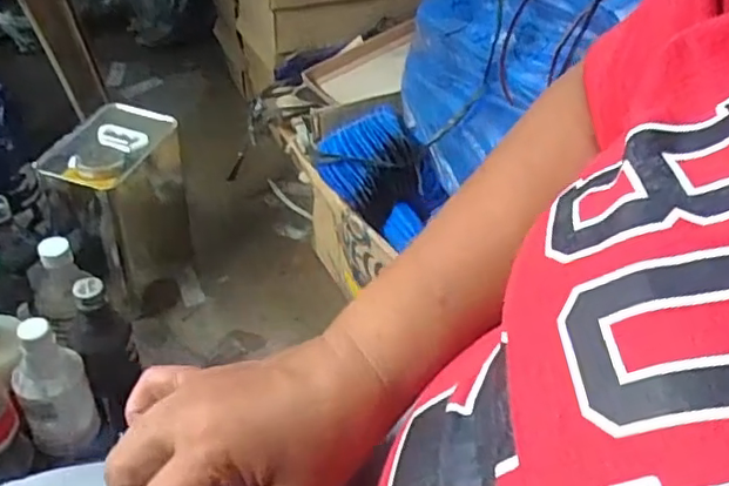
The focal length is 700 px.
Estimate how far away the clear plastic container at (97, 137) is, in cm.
85.5
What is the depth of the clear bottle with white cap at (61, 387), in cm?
73.2
